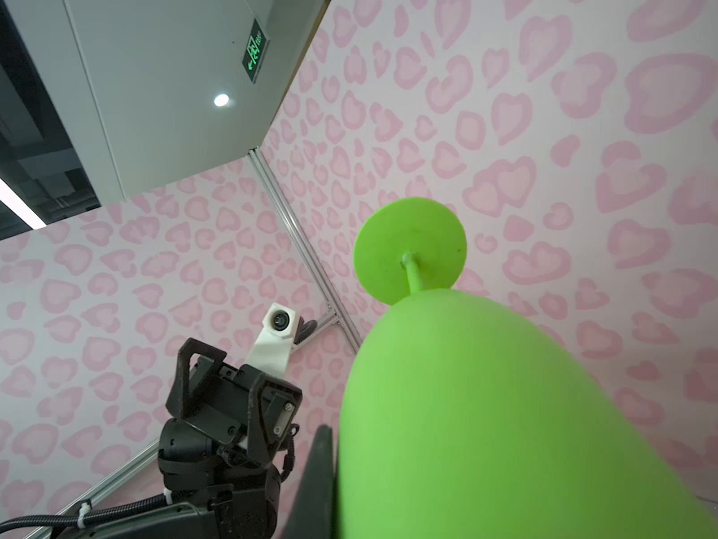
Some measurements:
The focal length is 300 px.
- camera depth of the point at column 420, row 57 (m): 0.509
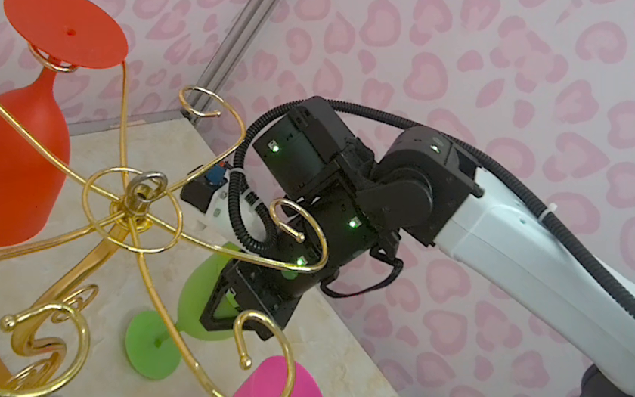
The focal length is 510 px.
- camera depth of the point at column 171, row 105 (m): 0.938
